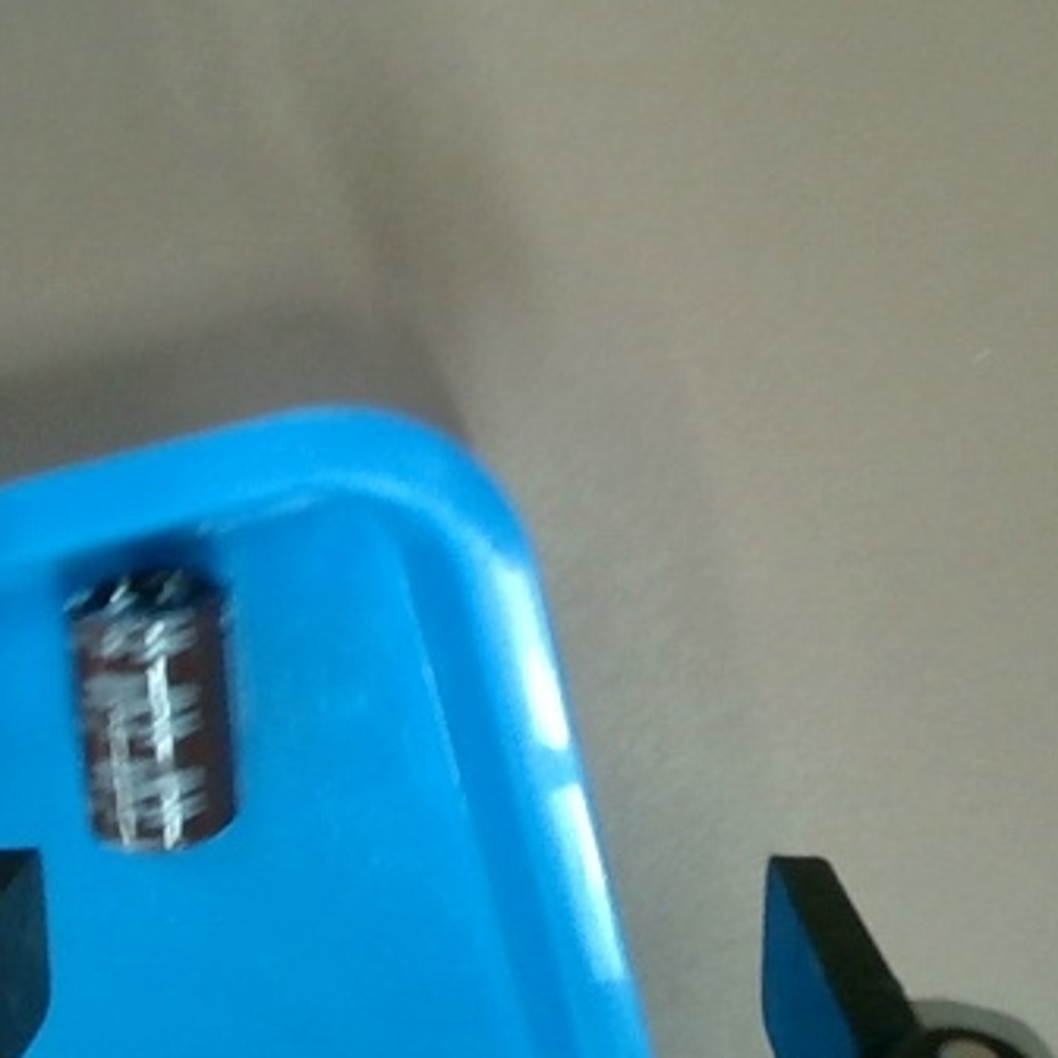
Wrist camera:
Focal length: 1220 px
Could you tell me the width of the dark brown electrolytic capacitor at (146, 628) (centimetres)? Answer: 2.6
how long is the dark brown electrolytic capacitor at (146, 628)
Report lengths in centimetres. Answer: 5.0
